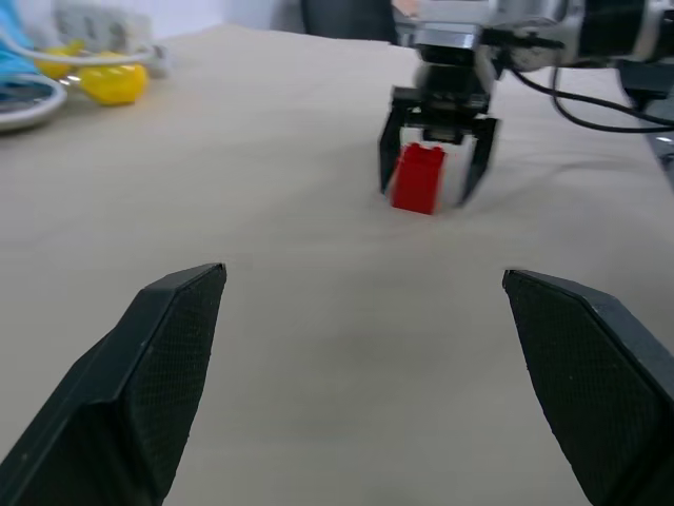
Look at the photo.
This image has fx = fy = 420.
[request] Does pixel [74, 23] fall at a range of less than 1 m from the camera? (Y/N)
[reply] Y
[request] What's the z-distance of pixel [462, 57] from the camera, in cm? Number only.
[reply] 28.5
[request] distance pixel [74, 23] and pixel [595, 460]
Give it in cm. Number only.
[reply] 68.1
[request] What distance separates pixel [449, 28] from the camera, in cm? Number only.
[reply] 27.8
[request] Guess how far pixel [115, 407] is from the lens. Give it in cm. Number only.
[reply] 5.6
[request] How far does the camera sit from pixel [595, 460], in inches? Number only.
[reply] 2.6
